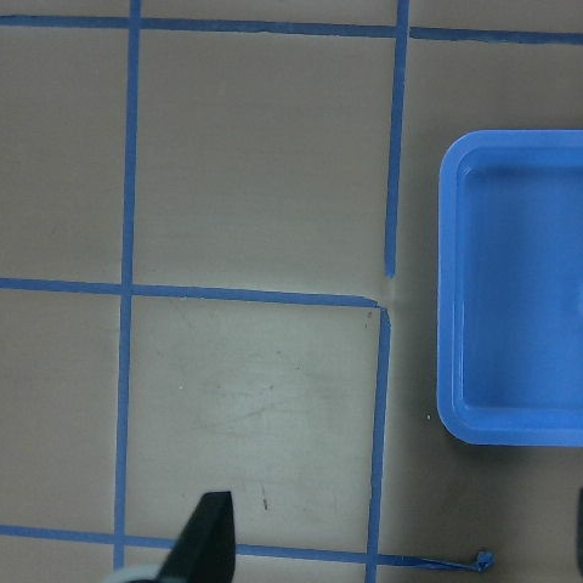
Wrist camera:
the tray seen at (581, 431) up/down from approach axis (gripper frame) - 9.6 cm down
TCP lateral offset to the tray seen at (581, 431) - 17.0 cm to the right
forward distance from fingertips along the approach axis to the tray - 31.3 cm
